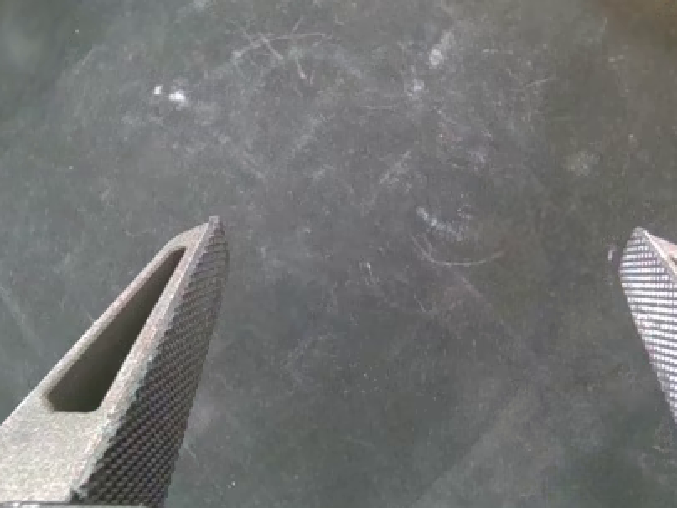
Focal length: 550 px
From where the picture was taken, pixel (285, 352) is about 23.5 cm away.
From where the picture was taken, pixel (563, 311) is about 21.0 cm away.
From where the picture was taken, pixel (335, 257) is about 23.8 cm away.
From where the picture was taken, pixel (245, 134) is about 26.0 cm away.
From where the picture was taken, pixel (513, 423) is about 20.6 cm away.
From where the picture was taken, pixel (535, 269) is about 21.6 cm away.
